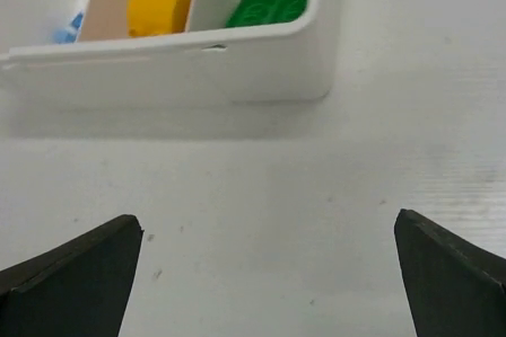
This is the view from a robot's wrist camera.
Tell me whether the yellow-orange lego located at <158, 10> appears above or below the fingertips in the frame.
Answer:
The yellow-orange lego located at <158, 10> appears above the fingertips in the frame.
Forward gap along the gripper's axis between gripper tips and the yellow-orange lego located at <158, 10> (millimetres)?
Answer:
That'd be 164 millimetres.
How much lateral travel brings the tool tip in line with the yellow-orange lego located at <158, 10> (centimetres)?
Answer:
Close to 6.9 centimetres to the left.
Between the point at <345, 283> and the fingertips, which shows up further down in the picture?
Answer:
The point at <345, 283> is further down in the picture.
